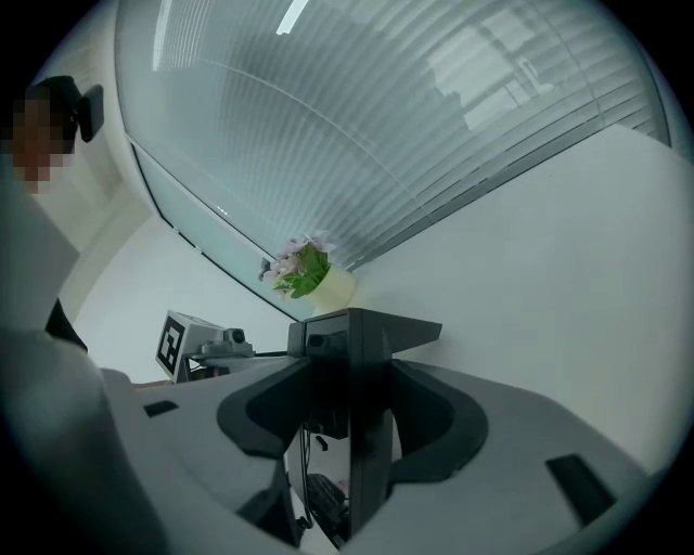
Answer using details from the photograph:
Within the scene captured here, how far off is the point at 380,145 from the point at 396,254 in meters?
0.207

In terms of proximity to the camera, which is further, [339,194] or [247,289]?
[247,289]

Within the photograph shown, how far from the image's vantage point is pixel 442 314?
0.555ft

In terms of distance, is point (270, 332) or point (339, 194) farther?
point (270, 332)

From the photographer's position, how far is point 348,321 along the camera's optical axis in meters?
0.095

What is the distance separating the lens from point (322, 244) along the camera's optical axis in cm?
33.6

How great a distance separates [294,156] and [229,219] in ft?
1.416

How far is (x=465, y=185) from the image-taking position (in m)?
0.225

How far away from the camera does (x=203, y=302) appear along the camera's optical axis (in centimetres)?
107.9

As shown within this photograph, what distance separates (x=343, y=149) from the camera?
258mm

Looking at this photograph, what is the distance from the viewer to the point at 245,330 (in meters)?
1.208

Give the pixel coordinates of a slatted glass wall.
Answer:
[380, 129]

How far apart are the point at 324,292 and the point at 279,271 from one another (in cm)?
13.3

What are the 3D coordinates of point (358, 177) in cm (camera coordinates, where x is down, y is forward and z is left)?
(-19.5, 29.4, -2.0)

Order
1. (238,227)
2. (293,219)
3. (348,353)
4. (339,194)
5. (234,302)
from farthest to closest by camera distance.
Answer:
(234,302)
(238,227)
(293,219)
(339,194)
(348,353)

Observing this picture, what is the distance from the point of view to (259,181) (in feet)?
1.236

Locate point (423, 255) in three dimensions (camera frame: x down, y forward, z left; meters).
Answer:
(-0.035, 0.258, -0.125)

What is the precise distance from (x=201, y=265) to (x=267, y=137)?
140.6 centimetres
